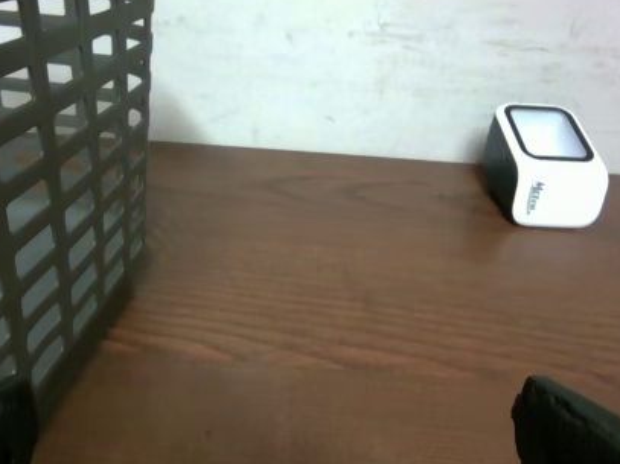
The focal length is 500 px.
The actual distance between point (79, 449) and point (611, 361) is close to 34.3cm.
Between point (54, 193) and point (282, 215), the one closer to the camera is point (54, 193).
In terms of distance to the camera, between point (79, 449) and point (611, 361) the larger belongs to point (611, 361).
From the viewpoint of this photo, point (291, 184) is 53.6cm away.
